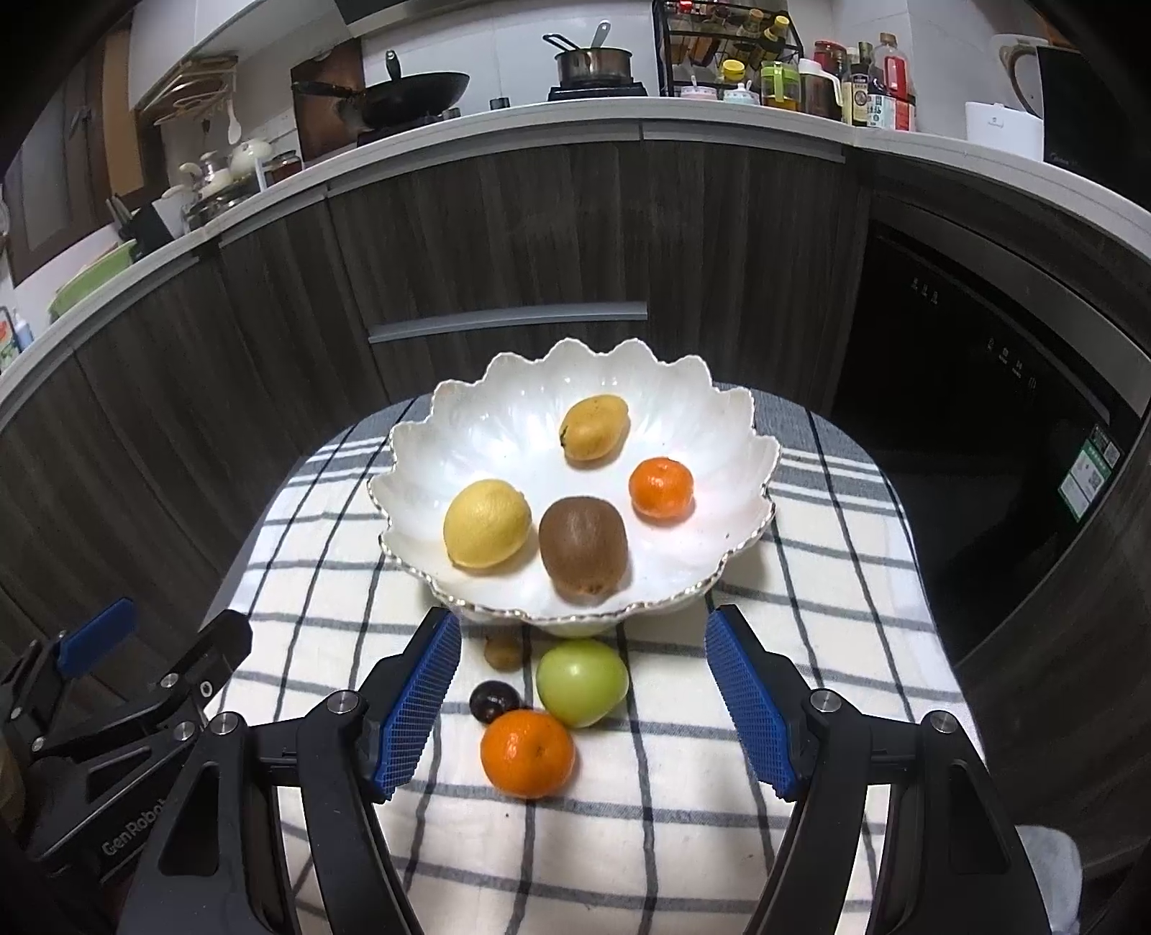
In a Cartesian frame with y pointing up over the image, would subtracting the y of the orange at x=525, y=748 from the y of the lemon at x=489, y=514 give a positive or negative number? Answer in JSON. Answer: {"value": "positive"}
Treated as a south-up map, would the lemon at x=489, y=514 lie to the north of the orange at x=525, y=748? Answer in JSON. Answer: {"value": "no"}
